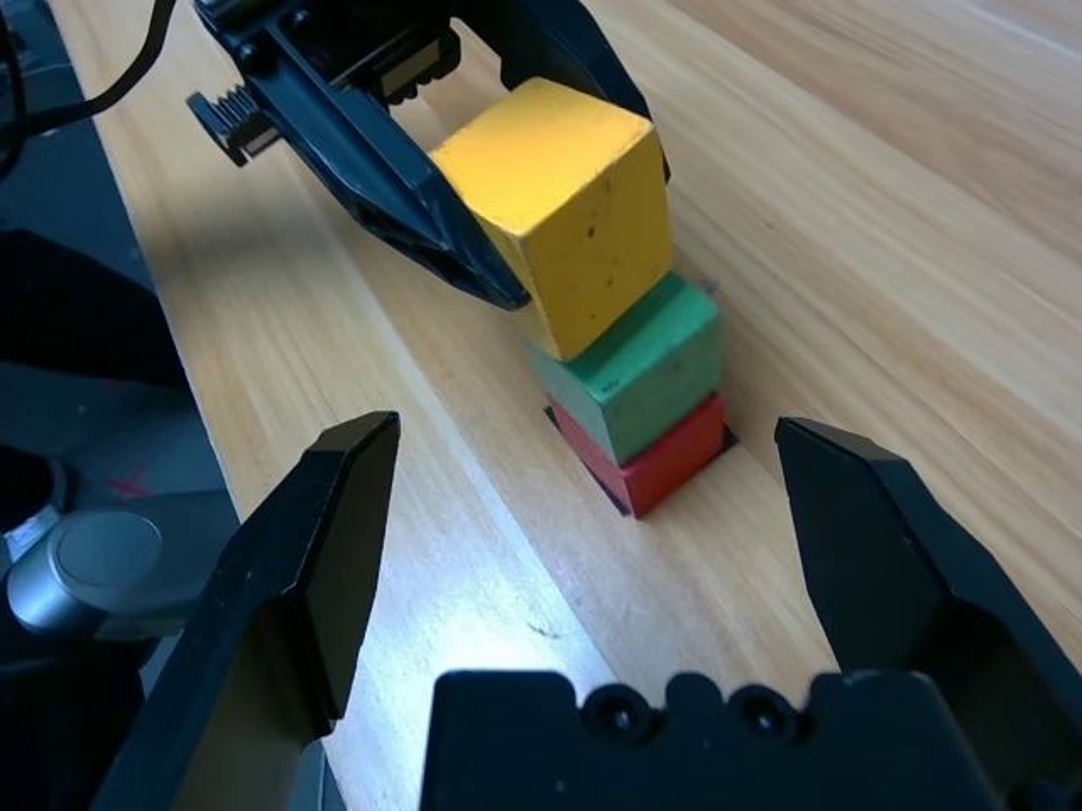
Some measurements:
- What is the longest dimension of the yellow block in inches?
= 2.3
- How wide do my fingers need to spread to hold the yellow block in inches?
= 1.7
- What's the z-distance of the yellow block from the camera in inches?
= 5.3
